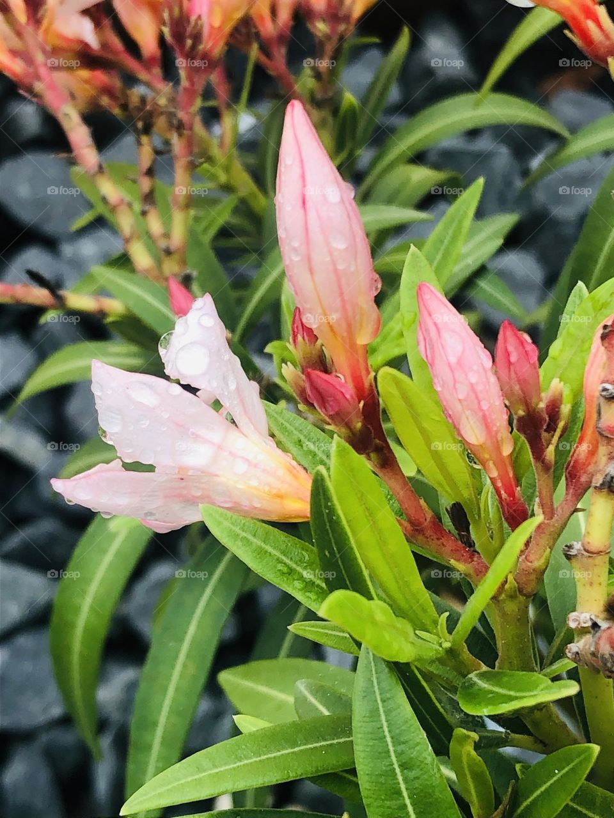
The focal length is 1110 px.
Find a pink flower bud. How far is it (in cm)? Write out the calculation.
Location: (327, 250)
Edge pixels: (290, 103), (361, 397)
Span in pixels = sqrt((361 - 290)^2 + (397 - 103)^2) = 302 px
Actual span ≈ 4.0 cm
Distance = focal length * actual span / span in pixels = 1110 * 4.0 / 302 = 14.7 cm
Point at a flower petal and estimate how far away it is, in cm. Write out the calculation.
Location: (177, 496)
Edge pixels: (52, 484), (307, 504)
Span in pixels = sqrt((307 - 52)^2 + (504 - 484)^2) = 256 px
Actual span ≈ 3.5 cm
Distance = focal length * actual span / span in pixels = 1110 * 3.5 / 256 = 15.2 cm
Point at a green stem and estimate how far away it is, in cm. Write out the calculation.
Location: (526, 660)
Edge pixels: (501, 595), (555, 748)
Span in pixels = sqrt((555 - 501)^2 + (748 - 595)^2) = 162 px
Actual span ≈ 2.3 cm
Distance = focal length * actual span / span in pixels = 1110 * 2.3 / 162 = 15.8 cm
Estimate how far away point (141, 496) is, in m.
0.150
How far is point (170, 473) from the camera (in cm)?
14.8
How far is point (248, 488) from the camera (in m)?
0.153
